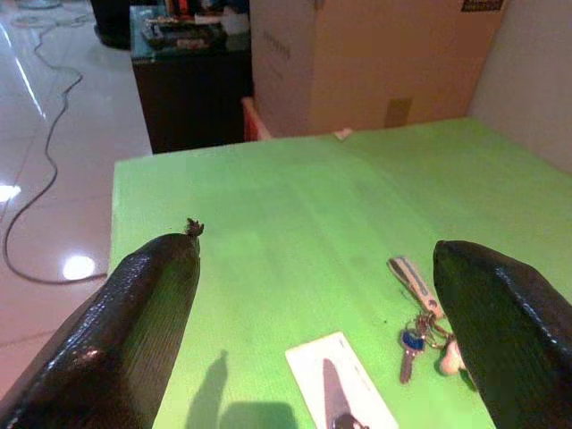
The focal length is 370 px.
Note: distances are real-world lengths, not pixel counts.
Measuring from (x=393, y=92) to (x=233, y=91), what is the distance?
43.4 centimetres

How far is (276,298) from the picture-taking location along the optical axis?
330 millimetres

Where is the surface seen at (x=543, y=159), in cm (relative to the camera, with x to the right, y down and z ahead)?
(39.5, -8.7, 56.4)

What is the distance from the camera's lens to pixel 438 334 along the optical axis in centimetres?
30.2

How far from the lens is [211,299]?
32.7 centimetres

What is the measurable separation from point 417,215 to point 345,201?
8.8 centimetres

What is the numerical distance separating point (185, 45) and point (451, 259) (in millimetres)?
888

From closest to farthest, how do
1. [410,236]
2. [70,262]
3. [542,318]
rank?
1. [542,318]
2. [410,236]
3. [70,262]

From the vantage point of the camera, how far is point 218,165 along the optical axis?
0.506 meters

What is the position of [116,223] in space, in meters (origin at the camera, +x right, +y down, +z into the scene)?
(-0.196, 0.010, 0.407)

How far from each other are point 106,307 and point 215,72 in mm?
864

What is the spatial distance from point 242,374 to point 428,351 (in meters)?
0.150

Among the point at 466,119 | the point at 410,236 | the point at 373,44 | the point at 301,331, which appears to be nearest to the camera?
the point at 301,331

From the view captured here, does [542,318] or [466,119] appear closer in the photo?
[542,318]

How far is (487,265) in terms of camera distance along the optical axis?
3.13 inches

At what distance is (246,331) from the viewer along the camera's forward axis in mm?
303

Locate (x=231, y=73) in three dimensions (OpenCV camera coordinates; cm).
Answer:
(-14.1, -33.3, 85.2)

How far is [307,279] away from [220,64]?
65.8 centimetres

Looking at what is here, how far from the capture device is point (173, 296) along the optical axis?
0.265ft

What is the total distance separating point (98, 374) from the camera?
0.183 feet

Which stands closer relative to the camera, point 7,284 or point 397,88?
point 397,88

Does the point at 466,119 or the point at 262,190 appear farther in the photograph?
the point at 466,119

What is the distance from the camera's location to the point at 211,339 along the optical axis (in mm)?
296
